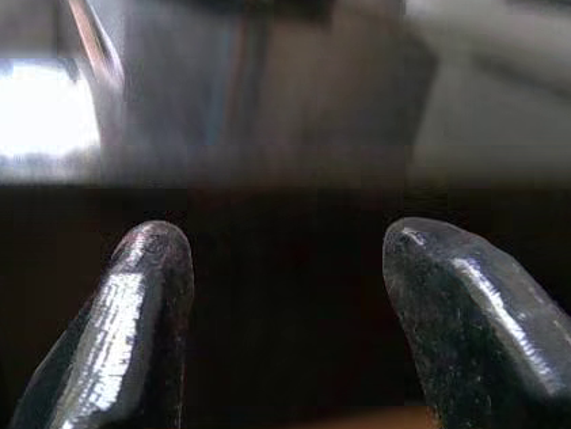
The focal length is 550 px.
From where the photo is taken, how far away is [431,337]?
0.276 ft

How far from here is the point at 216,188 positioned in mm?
137

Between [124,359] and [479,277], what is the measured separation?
47 millimetres

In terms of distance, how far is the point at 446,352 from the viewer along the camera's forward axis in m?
0.079

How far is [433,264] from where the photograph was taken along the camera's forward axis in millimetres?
83

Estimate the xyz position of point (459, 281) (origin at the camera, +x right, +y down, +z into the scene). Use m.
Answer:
(0.023, 0.009, 0.076)

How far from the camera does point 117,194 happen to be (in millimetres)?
126

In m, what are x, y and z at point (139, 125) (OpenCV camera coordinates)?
(-0.042, -0.025, 0.152)

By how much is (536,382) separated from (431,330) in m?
0.022

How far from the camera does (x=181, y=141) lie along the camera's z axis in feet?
0.488

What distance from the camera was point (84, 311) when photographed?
0.068 meters

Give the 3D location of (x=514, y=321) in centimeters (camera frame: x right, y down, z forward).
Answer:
(2.7, 1.3, 6.8)

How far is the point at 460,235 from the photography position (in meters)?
0.087

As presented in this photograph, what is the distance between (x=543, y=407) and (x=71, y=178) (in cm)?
10.1

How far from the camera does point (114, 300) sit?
2.68 inches
